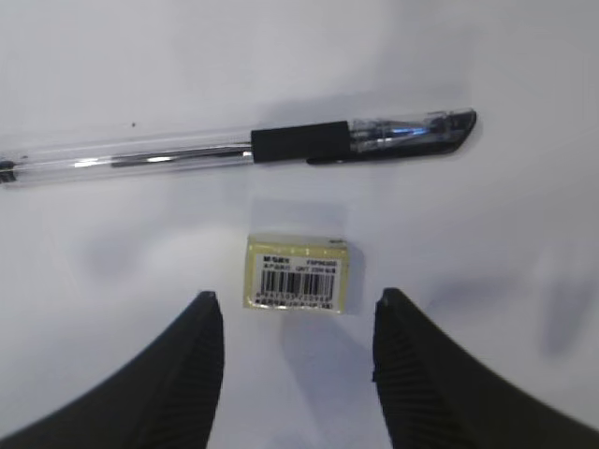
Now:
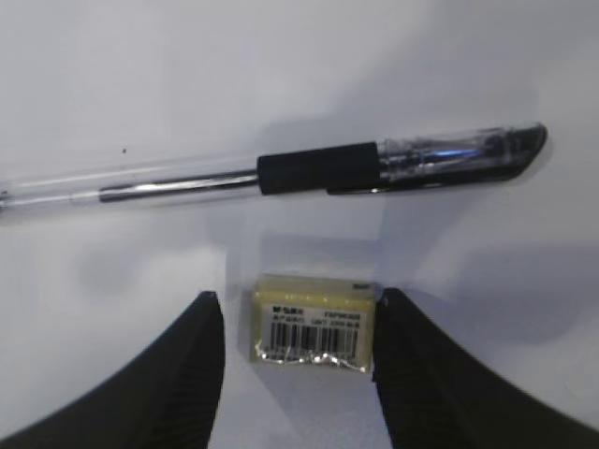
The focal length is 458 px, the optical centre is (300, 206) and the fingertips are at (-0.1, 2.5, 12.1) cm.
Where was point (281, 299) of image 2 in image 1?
[270, 251]
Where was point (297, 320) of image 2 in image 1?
[284, 268]
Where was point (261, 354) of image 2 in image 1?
[252, 303]
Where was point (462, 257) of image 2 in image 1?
[414, 217]
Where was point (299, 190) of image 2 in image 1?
[285, 159]
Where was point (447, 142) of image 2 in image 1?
[403, 122]
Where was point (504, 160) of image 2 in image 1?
[444, 137]
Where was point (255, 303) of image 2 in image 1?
[248, 254]
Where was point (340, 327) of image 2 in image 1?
[319, 273]
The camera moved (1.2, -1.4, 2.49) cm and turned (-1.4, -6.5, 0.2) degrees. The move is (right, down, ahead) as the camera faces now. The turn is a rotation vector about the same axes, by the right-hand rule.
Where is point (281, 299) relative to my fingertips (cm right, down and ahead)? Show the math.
In image 1: (270, 251)
Lens distortion: small
Without the rotation = (270, 251) rotated by (1.4, 6.5, -0.2) degrees = (322, 240)
Shift in y = 240 - 299 = -59 px
Pixels from centre = 240 - 206 = 34 px
Depth = (focal length * move down - pixels from centre * move ahead) / shift = (458 * (-1.4) - 34 * 2.49) / (-59) = (-641.2 - 84.66) / (-59) = -725.86 / (-59) = 12.3 cm
Right of the camera = (x - centre x) * depth / focal length = (281 - 300) * 12.3 / 458 = -0.5 cm
Down from the camera = (y - centre y) * depth / focal length = (299 - 206) * 12.3 / 458 = 2.5 cm
From the fingertips = (right, down, depth) - fingertips = (-0.5, 2.5, 12.3) - (-0.1, 2.5, 12.1) = (-0.4, 0.0, 0.2) cm
Is that point where the fingertips would close? yes
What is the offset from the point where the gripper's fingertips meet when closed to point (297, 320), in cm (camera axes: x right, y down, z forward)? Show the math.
In image 1: (284, 268)
Lens distortion: small
Without the rotation = (284, 268) rotated by (1.4, 6.5, -0.2) degrees = (336, 257)
Shift in y = 257 - 320 = -63 px
Pixels from centre = 257 - 206 = 51 px
Depth = (focal length * move down - pixels from centre * move ahead) / shift = (458 * (-1.4) - 51 * 2.49) / (-63) = (-641.2 - 126.99) / (-63) = -768.19 / (-63) = 12.2 cm
Right of the camera = (x - centre x) * depth / focal length = (297 - 300) * 12.2 / 458 = -0.1 cm
Down from the camera = (y - centre y) * depth / focal length = (320 - 206) * 12.2 / 458 = 3.0 cm
From the fingertips = (right, down, depth) - fingertips = (-0.1, 3.0, 12.2) - (-0.1, 2.5, 12.1) = (0.0, 0.5, 0.1) cm
Is that point where the fingertips would close? yes
